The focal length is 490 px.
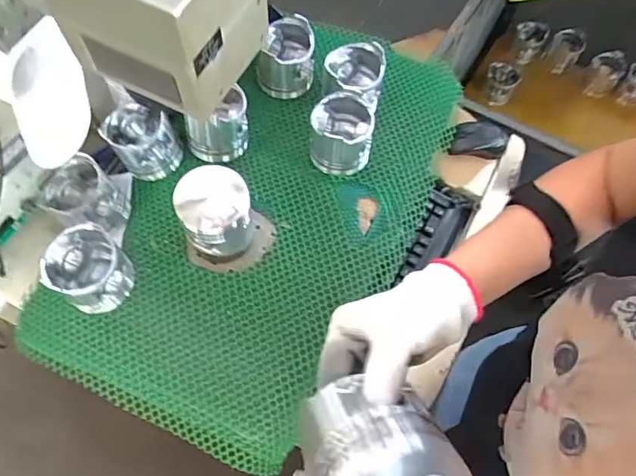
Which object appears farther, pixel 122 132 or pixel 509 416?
pixel 122 132

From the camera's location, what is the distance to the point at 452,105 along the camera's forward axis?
823 mm

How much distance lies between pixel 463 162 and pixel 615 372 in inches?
22.94

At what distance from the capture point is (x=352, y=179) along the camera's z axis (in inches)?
28.91

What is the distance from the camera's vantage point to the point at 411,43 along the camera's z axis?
1.869 metres

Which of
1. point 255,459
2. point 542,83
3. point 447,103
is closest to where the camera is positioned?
point 255,459

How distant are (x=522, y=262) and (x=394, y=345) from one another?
0.143 metres

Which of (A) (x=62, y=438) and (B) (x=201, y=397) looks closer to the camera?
(B) (x=201, y=397)

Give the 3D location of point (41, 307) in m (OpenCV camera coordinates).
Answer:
(-0.368, 0.092, 0.631)

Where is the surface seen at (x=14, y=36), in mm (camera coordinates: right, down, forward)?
(-247, -164, 392)

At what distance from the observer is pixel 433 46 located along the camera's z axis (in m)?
1.963

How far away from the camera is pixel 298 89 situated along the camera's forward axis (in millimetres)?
802

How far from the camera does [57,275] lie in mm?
594

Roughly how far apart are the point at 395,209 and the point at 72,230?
0.439 metres

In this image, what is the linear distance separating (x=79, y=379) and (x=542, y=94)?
1.338 metres

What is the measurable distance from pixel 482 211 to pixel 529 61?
832 mm

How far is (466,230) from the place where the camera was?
79.0 centimetres

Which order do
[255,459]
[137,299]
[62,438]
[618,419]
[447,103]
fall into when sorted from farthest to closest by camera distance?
[62,438] → [447,103] → [137,299] → [255,459] → [618,419]

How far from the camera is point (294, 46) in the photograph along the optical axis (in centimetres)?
80.1

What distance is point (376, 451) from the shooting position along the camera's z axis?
285 millimetres

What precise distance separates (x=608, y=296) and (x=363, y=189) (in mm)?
461

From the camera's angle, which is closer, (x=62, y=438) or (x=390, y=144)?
(x=390, y=144)

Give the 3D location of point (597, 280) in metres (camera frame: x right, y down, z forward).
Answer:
(0.172, 0.026, 0.311)
